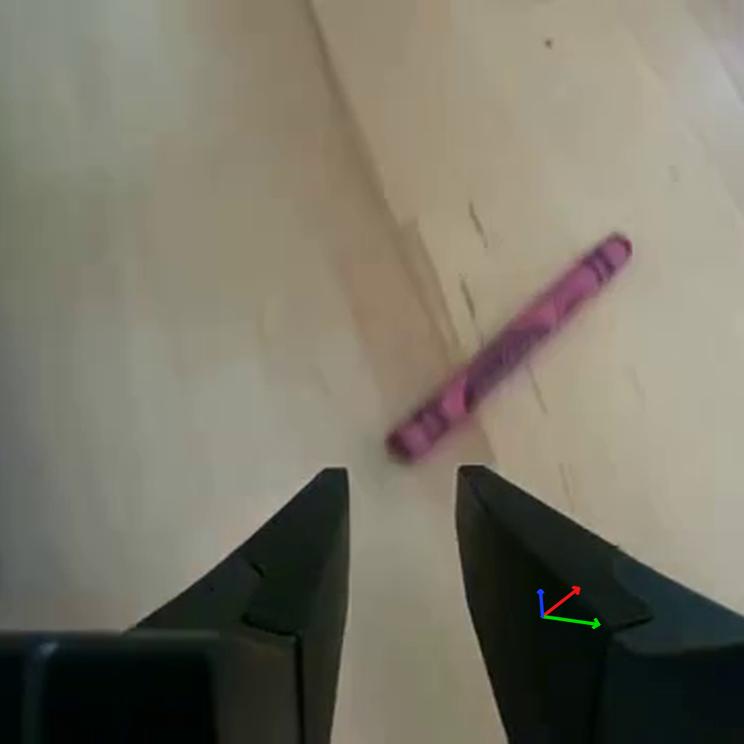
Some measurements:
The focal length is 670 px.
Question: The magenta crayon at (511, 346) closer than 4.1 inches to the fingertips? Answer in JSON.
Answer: {"estimate": true}

